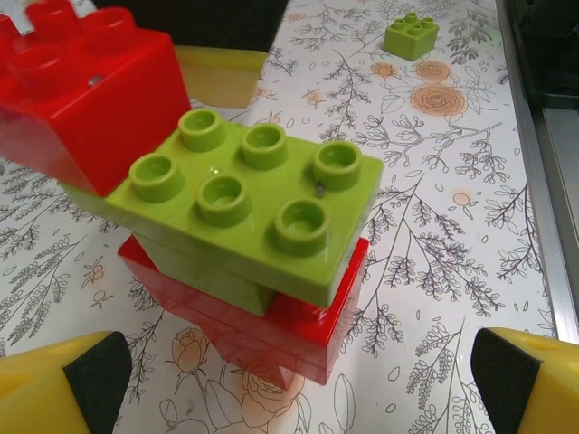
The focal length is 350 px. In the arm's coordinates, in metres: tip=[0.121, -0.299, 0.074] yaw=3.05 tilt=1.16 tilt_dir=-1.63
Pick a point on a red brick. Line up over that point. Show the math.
Red brick: pixel (298, 334)
Where the gripper would land: (299, 346)
Offset right in the picture: about 0.001 m
Offset up in the picture: about -0.002 m
Picture right, in the arm's axes = (cos(yaw), sin(yaw)) = (cos(3.05), sin(3.05)) = (-0.996, 0.091)
Picture up, in the arm's axes = (-sin(yaw), cos(yaw)) = (-0.091, -0.996)
Move = offset right * picture right + offset up * picture up = 0.001 * (-0.996, 0.091) + (-0.002) * (-0.091, -0.996) = (-0.001, 0.002) m
New position = tip + move = (0.121, -0.299) + (-0.001, 0.002) = (0.120, -0.297) m
Distance to move = sqrt((-0.001)^2 + 0.002^2) = 0.002 m
Already lined up (within 0.02 m)? 0.002 < 0.02, so yes
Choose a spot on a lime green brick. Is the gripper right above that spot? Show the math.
Lime green brick: pixel (262, 203)
Where the gripper would land: (299, 346)
Offset right in the picture: about -0.003 m
Offset up in the picture: about 0.010 m
Picture right, in the arm's axes = (cos(yaw), sin(yaw)) = (cos(3.05), sin(3.05)) = (-0.996, 0.091)
Picture up, in the arm's axes = (-sin(yaw), cos(yaw)) = (-0.091, -0.996)
Move = offset right * picture right + offset up * picture up = -0.003 * (-0.996, 0.091) + 0.010 * (-0.091, -0.996) = (0.002, -0.010) m
New position = tip + move = (0.121, -0.299) + (0.002, -0.010) = (0.123, -0.309) m
Distance to move = sqrt(0.002^2 + (-0.010)^2) = 0.010 m
Lined up (within 0.02 m)? 0.010 < 0.02, so yes
